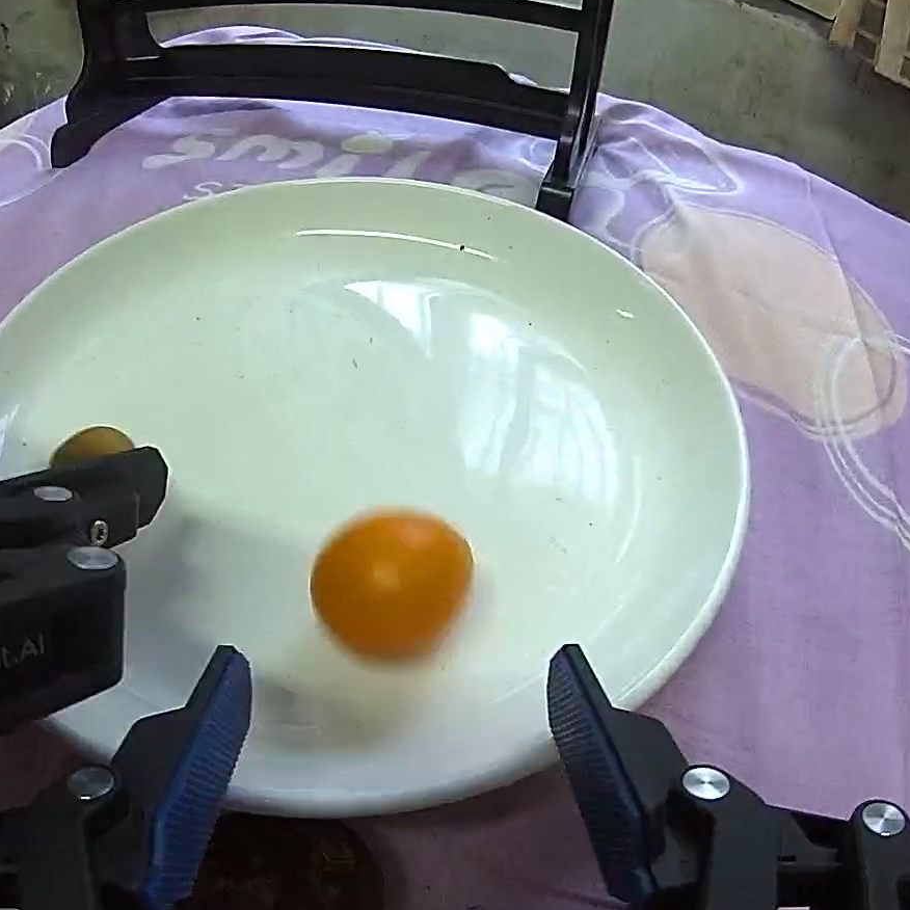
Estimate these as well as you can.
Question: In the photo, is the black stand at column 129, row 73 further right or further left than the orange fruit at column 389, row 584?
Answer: left

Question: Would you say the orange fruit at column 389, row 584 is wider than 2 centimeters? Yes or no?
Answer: Yes.

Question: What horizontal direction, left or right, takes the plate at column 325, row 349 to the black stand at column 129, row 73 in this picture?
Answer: left

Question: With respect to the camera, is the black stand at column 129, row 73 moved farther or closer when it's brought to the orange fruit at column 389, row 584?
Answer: closer

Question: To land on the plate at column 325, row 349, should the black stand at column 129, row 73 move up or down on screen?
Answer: down

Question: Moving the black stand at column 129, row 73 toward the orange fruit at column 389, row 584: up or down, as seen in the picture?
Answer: down

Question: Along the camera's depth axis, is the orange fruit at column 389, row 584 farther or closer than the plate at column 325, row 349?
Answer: closer

